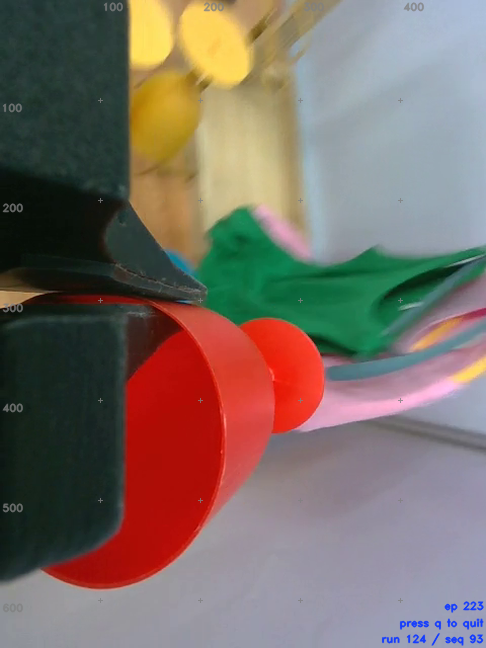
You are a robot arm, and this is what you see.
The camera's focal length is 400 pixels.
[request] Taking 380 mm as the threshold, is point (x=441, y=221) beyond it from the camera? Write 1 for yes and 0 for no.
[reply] 1
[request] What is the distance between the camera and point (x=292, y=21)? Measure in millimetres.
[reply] approx. 601 mm
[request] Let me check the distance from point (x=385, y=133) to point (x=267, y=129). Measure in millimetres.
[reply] approx. 237 mm
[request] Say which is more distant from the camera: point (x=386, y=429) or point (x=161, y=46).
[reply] point (x=386, y=429)
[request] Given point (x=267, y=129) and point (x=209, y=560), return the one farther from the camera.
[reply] point (x=267, y=129)
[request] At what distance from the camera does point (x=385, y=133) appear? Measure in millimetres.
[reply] approx. 742 mm
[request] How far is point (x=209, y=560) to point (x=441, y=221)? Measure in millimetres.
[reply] approx. 628 mm
